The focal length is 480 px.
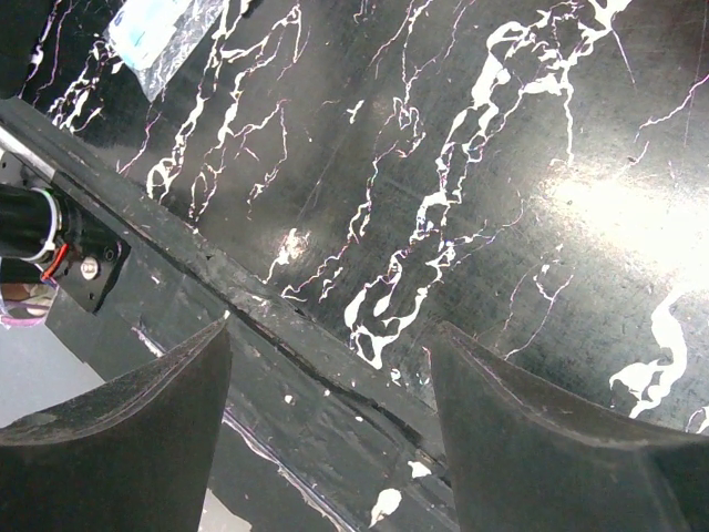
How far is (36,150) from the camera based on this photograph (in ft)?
1.480

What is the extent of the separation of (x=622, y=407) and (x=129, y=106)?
1.362 ft

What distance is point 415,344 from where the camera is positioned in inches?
11.43

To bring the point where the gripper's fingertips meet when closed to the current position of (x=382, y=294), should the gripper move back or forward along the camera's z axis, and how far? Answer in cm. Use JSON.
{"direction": "forward", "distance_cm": 15.2}

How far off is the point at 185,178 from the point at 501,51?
0.241 metres

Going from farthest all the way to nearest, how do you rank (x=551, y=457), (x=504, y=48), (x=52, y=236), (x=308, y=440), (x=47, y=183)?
(x=47, y=183) > (x=52, y=236) > (x=308, y=440) > (x=504, y=48) > (x=551, y=457)

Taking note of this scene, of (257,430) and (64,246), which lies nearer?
(257,430)

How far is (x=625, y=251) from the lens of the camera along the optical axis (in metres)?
0.249

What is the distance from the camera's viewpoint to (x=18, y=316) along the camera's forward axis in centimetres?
44.4

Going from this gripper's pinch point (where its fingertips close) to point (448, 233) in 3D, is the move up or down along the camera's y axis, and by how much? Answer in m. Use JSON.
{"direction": "up", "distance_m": 0.040}

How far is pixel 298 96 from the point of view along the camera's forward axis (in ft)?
1.089

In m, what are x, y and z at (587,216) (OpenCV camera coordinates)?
(0.122, -0.026, 0.257)

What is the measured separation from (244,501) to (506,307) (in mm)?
224

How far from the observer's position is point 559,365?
0.848 ft

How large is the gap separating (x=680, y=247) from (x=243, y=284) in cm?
26.5

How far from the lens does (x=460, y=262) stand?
0.282 m

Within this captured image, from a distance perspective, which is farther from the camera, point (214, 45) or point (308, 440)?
point (214, 45)

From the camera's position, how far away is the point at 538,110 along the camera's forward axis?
0.885 ft

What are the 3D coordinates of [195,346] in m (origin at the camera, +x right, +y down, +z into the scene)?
(-0.040, 0.020, 0.118)

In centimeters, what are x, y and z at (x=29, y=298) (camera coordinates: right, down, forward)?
(-30.8, 3.1, 43.8)

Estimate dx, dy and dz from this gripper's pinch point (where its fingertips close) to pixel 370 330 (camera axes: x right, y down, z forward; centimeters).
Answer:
(1.8, 2.0, 15.4)

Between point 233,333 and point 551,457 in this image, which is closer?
point 551,457

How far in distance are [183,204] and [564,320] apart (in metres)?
0.279

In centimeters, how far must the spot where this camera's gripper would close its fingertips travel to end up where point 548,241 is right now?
16.5

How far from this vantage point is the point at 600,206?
255mm

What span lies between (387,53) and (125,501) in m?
0.296

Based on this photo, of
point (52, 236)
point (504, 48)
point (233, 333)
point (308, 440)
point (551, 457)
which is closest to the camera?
point (551, 457)
